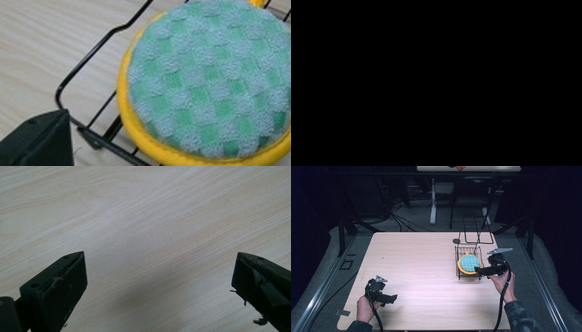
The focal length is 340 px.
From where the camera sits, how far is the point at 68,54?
11.63 inches

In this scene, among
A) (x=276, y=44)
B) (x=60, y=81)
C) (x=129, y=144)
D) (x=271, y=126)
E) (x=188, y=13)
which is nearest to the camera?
(x=271, y=126)

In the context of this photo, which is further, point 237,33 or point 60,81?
point 60,81

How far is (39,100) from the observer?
0.276m

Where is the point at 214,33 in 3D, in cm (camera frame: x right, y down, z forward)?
(4.2, -3.0, 20.5)

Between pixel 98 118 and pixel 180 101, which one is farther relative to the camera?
pixel 98 118

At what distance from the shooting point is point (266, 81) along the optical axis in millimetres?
182

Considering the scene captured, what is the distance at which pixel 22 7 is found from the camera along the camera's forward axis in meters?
0.331

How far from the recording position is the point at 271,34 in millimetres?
199

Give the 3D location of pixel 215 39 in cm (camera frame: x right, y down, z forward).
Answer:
(4.3, -2.6, 20.2)

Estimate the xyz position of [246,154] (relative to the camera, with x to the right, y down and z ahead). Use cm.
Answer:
(5.3, 3.7, 17.0)

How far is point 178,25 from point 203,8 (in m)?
0.021

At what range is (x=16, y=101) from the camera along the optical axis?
27.8 centimetres

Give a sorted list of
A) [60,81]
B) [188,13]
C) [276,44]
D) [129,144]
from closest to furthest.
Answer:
1. [276,44]
2. [188,13]
3. [129,144]
4. [60,81]

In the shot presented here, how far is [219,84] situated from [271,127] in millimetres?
37

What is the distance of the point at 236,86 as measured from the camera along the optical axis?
0.604 feet

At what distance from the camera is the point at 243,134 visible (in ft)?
0.560

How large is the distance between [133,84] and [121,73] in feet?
0.072

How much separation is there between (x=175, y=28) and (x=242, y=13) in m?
0.043

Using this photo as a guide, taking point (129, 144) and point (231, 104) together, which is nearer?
point (231, 104)

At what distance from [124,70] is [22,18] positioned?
6.10 inches

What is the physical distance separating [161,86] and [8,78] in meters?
0.157

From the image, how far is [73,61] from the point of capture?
291mm
